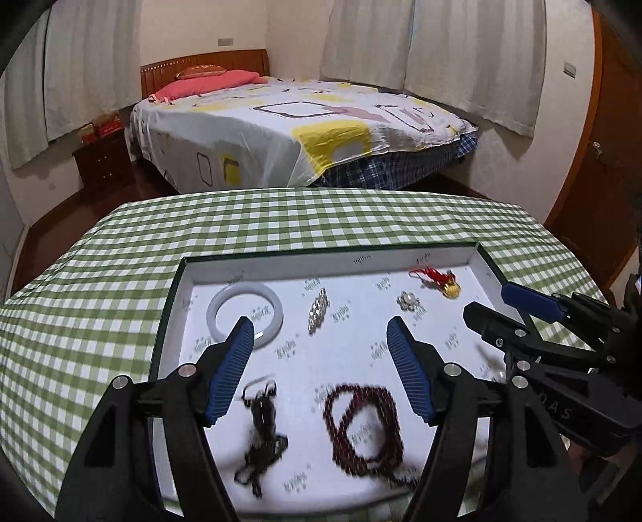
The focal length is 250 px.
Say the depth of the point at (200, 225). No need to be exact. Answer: The point at (200, 225) is at a depth of 33 cm.
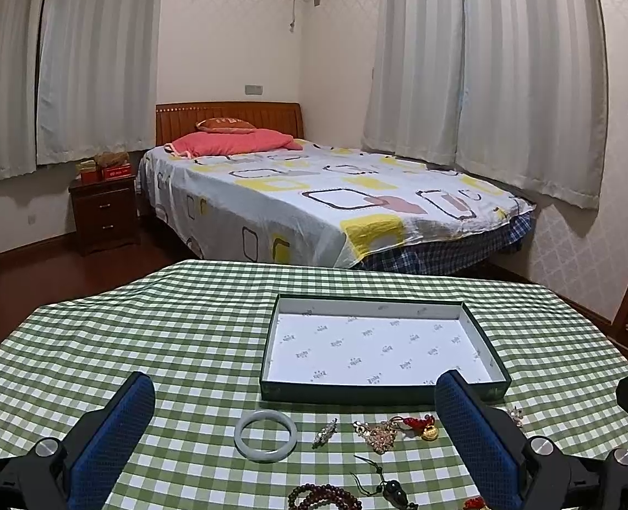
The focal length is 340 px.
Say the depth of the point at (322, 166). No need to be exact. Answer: The point at (322, 166) is at a depth of 174 cm.
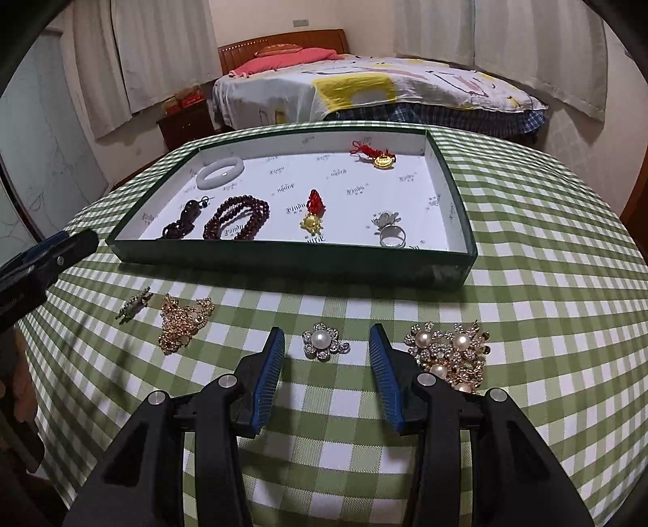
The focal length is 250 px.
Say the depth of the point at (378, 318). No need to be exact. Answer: The point at (378, 318) is at a depth of 14 cm.
